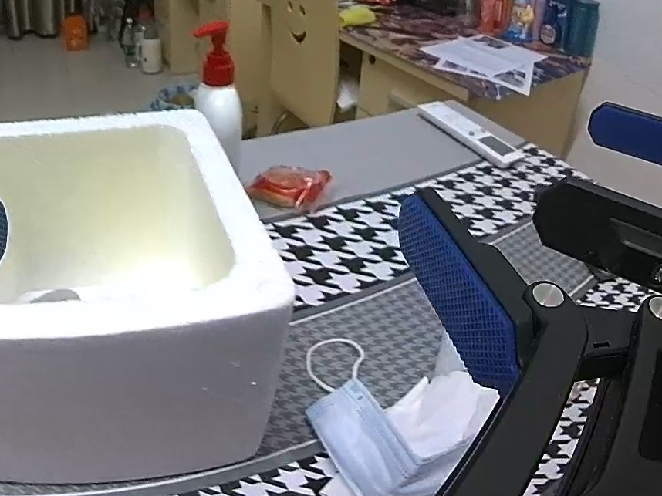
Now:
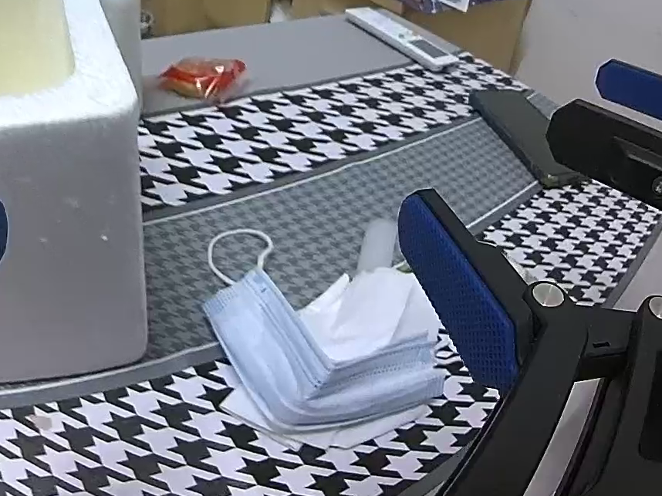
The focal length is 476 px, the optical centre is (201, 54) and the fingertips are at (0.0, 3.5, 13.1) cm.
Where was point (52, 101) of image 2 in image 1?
[225, 292]
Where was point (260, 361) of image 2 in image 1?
[357, 457]
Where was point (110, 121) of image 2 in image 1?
[278, 311]
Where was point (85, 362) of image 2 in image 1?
[203, 462]
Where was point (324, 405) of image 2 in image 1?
[411, 490]
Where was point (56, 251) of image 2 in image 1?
[211, 394]
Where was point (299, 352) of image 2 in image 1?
[392, 450]
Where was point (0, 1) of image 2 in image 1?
[125, 151]
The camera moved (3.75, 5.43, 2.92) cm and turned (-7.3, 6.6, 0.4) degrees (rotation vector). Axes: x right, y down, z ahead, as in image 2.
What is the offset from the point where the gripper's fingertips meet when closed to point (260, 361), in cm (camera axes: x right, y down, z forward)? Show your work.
In image 1: (357, 457)
Lens distortion: too large to triangulate
Depth by eye ≈ 18.9 cm
Right of the camera ≈ 2.8 cm
Down from the camera ≈ 14.4 cm
Offset = (right, down, depth) - fingertips = (2.8, 14.4, 18.9) - (0.0, 3.5, 13.1) = (2.8, 10.9, 5.8) cm
Between the fingers? no
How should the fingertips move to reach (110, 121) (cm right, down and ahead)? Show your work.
In image 1: (278, 311)
Lens distortion: too large to triangulate
Depth by eye ≈ 14.1 cm
Right of the camera = (x - centre x) × depth / focal length = (110 - 201) × 14.1 / 476 = -2.7 cm
Down from the camera = (y - centre y) × depth / focal length = (121 - 54) × 14.1 / 476 = 2.0 cm
Offset = (right, down, depth) - fingertips = (-2.7, 2.0, 14.1) - (0.0, 3.5, 13.1) = (-2.7, -1.5, 1.0) cm
Between the fingers? maybe
